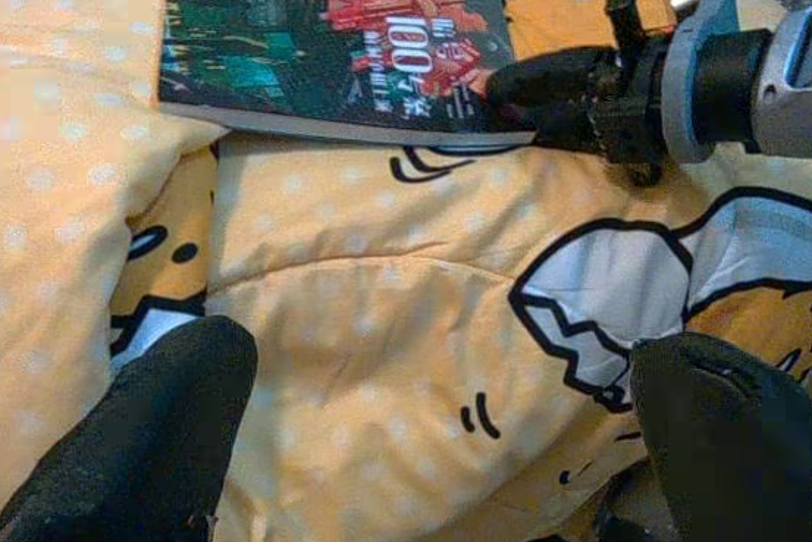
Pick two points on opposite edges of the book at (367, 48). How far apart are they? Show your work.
Physical span ≈ 19.3 cm
Endpoints: (164, 33), (512, 59)
Span in pixels = √((512 − 164)² + (59 − 33)²) = 349 px
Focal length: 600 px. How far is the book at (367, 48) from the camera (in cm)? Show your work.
Distance from the camera = focal length × physical span / span in pixels = 600 × 19.3 / 349 = 33.2 cm
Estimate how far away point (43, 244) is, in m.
0.241
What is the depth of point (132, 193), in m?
0.251
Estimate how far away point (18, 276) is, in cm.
24.2
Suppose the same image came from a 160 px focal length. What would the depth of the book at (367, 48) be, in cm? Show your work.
Distance from the camera = focal length × physical span / span in pixels = 160 × 19.3 / 349 = 8.8 cm
